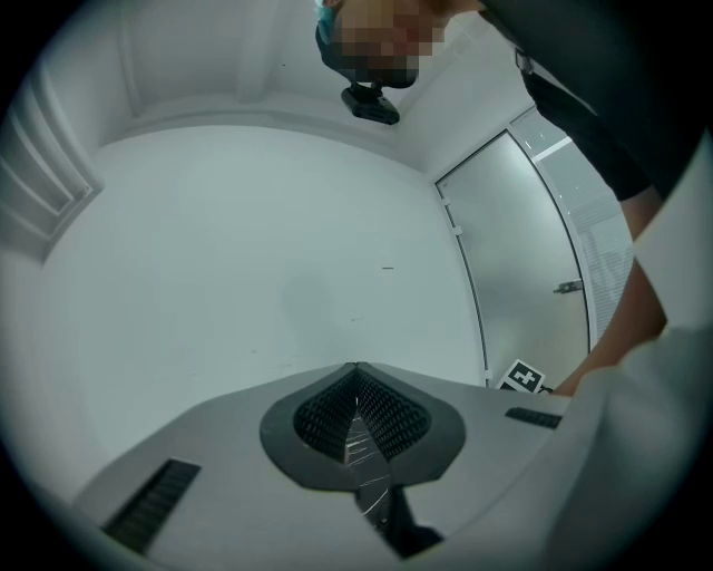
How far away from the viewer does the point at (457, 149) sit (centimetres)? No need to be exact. 126 centimetres
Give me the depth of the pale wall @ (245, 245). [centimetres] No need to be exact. 67 centimetres
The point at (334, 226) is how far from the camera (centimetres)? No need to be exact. 90 centimetres
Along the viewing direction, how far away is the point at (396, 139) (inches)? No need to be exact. 68 inches
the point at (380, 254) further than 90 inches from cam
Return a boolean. False
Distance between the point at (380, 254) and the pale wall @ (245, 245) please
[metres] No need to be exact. 0.73 metres
